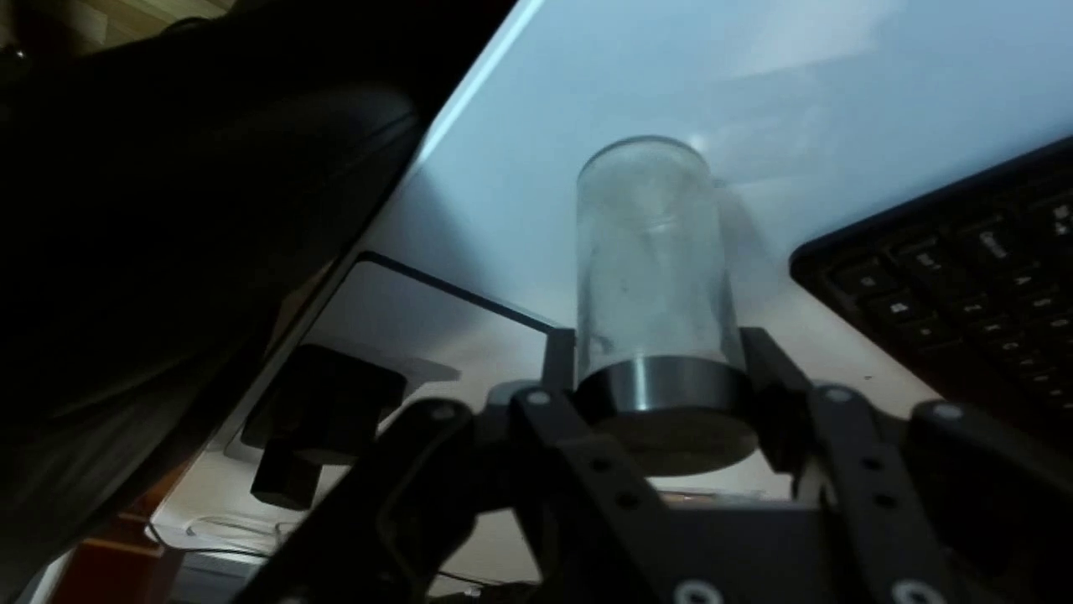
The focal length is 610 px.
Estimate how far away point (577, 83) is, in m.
0.182
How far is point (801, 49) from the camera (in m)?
0.168
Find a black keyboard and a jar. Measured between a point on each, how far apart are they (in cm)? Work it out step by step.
Black keyboard: pixel (988, 285), depth ≈ 21.4 cm
Jar: pixel (653, 277), depth ≈ 15.6 cm
Difference across the image ≈ 12.7 cm
Depth difference = 21.4 − 15.6 = 5.8 cm
Straight-line distance = √(difference across the image² + depth difference²) = √(12.7² + 5.8²) = 14.0 cm
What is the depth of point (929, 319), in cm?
23.4
